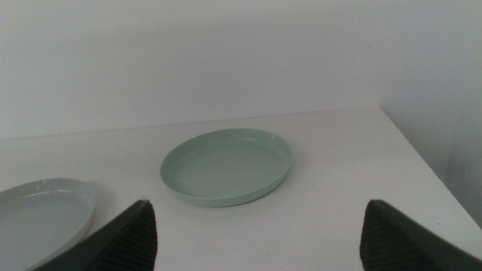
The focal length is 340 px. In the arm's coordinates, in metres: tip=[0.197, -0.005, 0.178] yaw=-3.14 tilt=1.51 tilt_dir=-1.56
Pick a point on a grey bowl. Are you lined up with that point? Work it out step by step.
Grey bowl: at (38, 211)
Going straight down, the gripper lands: below the image
Offset right in the image ≈ -0.290 m
Offset up in the image ≈ 0.268 m
Image right, in the arm's axes = (cos(yaw), sin(yaw)) = (cos(-3.14), sin(-3.14)) = (-1.000, -0.002)
Image up, in the arm's axes = (-sin(yaw), cos(yaw)) = (0.002, -1.000)
Move = offset right × image right + offset up × image up = -0.290 × (-1.000, -0.002) + 0.268 × (0.002, -1.000) = (0.291, -0.267) m
Target = tip + move = (0.197, -0.005) + (0.291, -0.267) = (0.488, -0.272) m
Distance to move = √(0.291² + (-0.267)²) = 0.395 m
Lined up (within 0.02 m)? 0.395 ≥ 0.02, so no
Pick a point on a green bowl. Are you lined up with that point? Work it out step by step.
Green bowl: at (227, 165)
Going straight down, the gripper lands: below the image
Offset right in the image ≈ -0.044 m
Offset up in the image ≈ 0.335 m
Image right, in the arm's axes = (cos(yaw), sin(yaw)) = (cos(-3.14), sin(-3.14)) = (-1.000, -0.002)
Image up, in the arm's axes = (-sin(yaw), cos(yaw)) = (0.002, -1.000)
Move = offset right × image right + offset up × image up = -0.044 × (-1.000, -0.002) + 0.335 × (0.002, -1.000) = (0.045, -0.335) m
Target = tip + move = (0.197, -0.005) + (0.045, -0.335) = (0.242, -0.340) m
Distance to move = √(0.045² + (-0.335)²) = 0.338 m
Lined up (within 0.02 m)? 0.338 ≥ 0.02, so no
